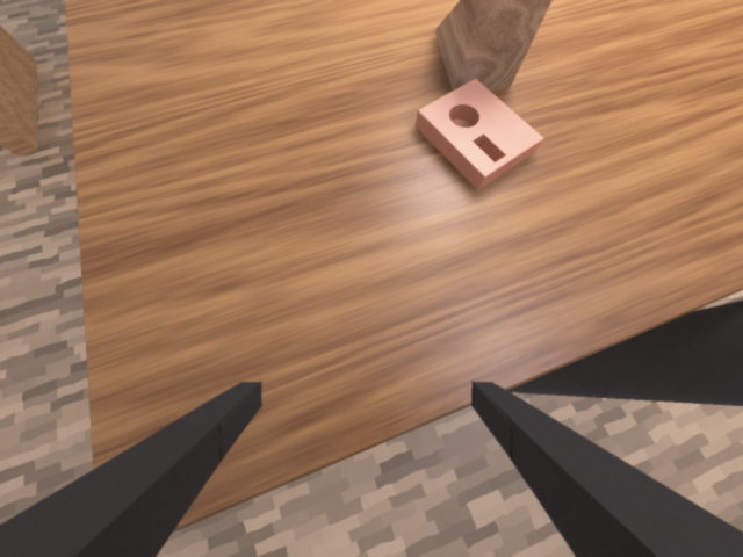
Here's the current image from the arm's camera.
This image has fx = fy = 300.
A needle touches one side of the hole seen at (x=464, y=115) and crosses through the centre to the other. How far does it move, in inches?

1.1 inches

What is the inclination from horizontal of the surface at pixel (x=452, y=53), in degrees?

90°

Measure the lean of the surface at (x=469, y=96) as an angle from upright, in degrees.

90°

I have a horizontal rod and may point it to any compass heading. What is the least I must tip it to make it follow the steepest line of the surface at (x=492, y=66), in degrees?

90°

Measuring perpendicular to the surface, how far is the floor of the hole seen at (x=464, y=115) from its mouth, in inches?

0.6 inches

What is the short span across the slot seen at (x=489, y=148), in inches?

0.5 inches

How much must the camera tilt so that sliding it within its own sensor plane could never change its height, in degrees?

19°

